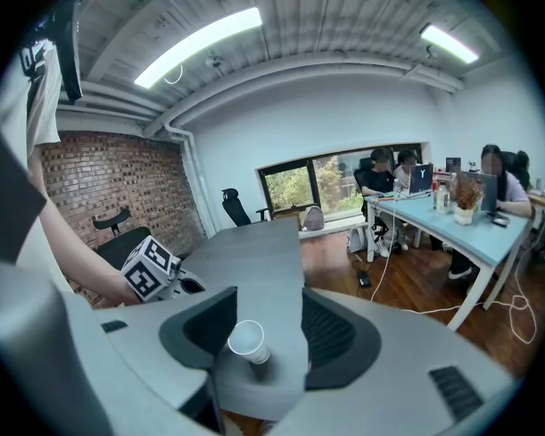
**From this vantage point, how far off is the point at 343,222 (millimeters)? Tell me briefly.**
Looking through the camera, the point at 343,222 is about 2231 millimeters away.

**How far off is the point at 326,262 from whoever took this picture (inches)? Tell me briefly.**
Relative to the camera, the point at 326,262 sits at a depth of 61.3 inches.

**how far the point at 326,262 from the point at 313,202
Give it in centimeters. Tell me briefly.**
Going straight from the point at 326,262 to the point at 313,202 covers 115.1 centimeters.

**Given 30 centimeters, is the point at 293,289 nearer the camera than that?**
no

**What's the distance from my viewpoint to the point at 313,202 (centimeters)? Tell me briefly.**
The distance between the lens and the point at 313,202 is 235.7 centimeters.

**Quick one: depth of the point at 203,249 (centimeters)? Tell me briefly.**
The point at 203,249 has a depth from the camera of 92.5 centimeters.

